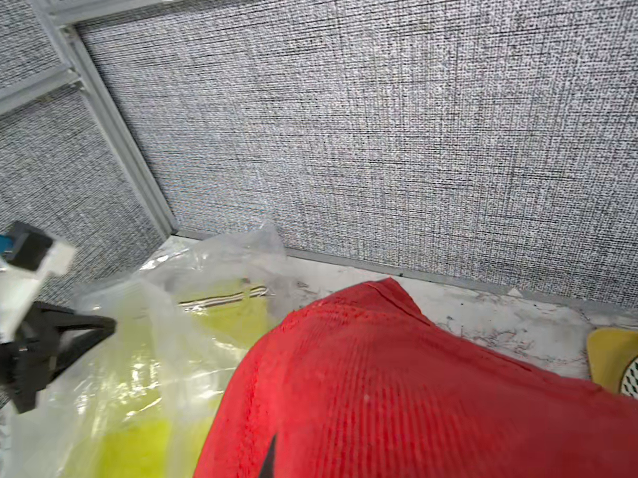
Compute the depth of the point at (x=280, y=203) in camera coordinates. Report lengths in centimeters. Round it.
Somewhere near 71 centimeters.
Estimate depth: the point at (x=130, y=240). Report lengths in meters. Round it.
0.89 meters from the camera.
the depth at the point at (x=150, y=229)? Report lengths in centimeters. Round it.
Somewhere near 94 centimeters.
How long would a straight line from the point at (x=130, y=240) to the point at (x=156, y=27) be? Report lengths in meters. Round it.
Estimated: 0.48 meters.
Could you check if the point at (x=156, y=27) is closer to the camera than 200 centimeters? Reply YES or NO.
YES.
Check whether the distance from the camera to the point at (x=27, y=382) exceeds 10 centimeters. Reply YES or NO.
YES.
